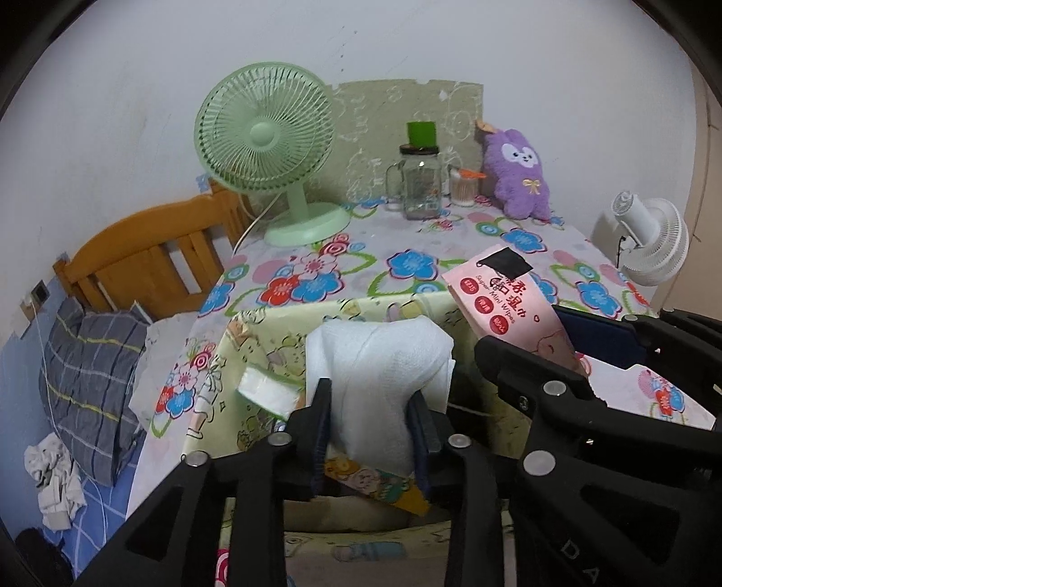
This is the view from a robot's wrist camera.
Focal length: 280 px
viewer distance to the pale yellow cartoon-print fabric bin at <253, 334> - 0.19 metres
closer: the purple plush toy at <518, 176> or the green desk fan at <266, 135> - The green desk fan
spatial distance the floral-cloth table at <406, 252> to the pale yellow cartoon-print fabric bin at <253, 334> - 0.28 metres
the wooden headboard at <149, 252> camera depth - 0.60 metres
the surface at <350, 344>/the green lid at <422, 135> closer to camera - The surface at <350, 344>
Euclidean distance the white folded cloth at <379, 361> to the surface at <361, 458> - 0.04 metres
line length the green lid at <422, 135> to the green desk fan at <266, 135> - 0.26 metres
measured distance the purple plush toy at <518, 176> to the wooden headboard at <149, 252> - 0.94 metres
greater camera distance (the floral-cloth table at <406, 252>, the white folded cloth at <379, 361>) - The floral-cloth table
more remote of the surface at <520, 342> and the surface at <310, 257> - The surface at <310, 257>
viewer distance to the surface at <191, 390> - 0.26 metres
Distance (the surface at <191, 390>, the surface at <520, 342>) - 0.31 metres
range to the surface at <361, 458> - 0.10 metres
